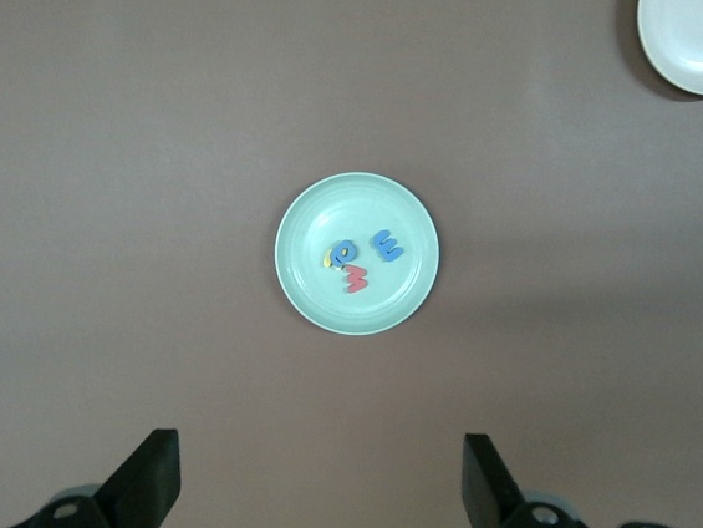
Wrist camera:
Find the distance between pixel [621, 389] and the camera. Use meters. Around 0.64 meters
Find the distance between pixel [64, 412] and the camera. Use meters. Around 0.64 meters
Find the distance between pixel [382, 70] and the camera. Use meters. Around 0.59 meters
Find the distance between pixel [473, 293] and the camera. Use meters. Around 0.62 meters
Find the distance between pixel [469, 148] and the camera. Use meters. Around 0.60 meters
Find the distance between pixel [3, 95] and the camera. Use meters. Around 0.59 meters
